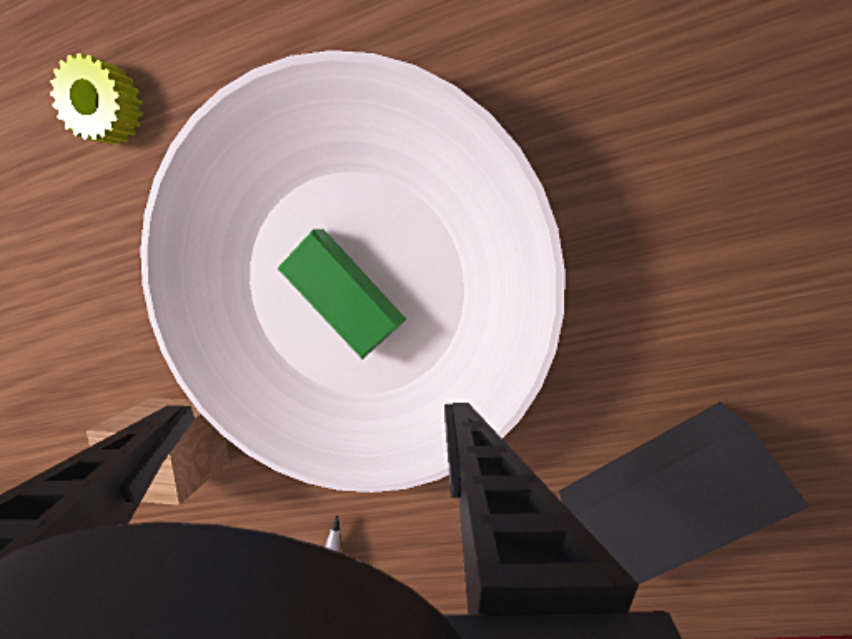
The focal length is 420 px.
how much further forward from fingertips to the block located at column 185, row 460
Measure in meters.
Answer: 0.056 meters.
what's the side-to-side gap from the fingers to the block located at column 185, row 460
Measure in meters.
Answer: Left: 0.082 meters.
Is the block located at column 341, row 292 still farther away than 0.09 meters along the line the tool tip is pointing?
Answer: No.
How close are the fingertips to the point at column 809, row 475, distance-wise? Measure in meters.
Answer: 0.203 meters.
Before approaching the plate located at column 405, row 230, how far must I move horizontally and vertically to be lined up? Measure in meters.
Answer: Right: 0.021 meters, then up: 0.025 meters.
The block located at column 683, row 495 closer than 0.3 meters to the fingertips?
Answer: Yes.
